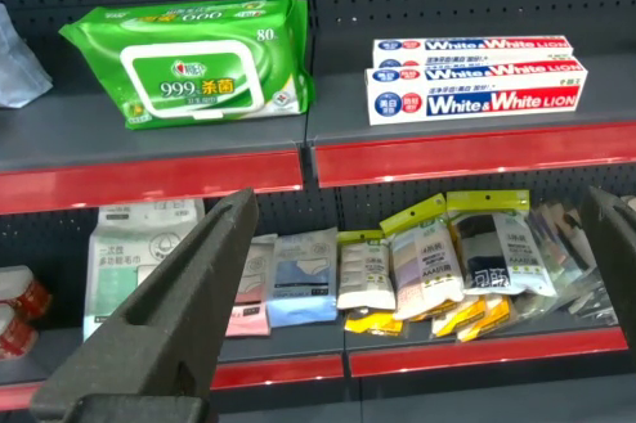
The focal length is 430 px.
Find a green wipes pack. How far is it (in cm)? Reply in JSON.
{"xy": [193, 63], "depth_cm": 38.3}
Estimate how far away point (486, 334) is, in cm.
70.5
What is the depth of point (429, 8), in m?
0.61
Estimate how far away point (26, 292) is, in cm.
73.6
